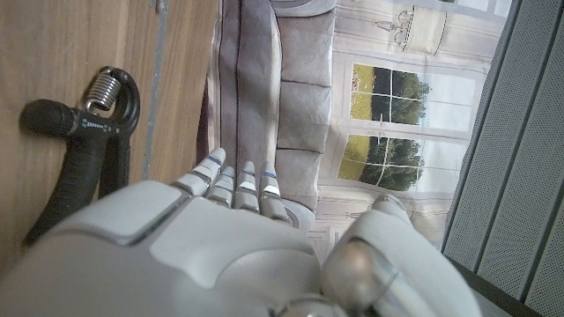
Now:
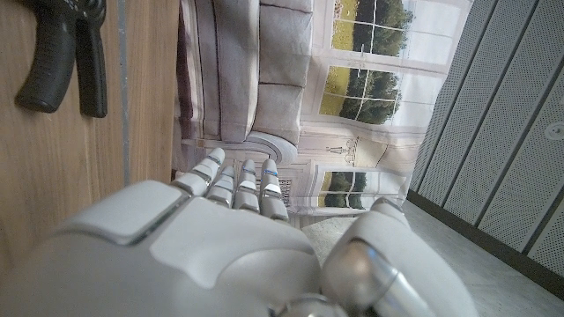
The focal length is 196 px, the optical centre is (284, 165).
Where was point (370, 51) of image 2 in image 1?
[389, 120]
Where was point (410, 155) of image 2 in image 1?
[438, 222]
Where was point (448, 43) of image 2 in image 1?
[467, 111]
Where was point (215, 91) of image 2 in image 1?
[233, 156]
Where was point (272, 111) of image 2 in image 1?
[289, 175]
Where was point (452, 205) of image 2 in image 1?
[487, 272]
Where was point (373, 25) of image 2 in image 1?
[390, 96]
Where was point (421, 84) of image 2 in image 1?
[444, 151]
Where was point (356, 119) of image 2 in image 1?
[377, 185]
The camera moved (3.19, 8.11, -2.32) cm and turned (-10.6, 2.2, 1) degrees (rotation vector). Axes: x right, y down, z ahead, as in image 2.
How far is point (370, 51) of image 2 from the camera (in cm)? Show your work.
Match in image 1: (389, 120)
Lens distortion: small, but non-square pixels can throw off triangulation
Estimated depth ≈ 59.7 cm
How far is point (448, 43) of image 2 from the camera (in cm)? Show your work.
Match in image 1: (467, 111)
Lens distortion: small, but non-square pixels can throw off triangulation
Estimated depth ≈ 63.9 cm
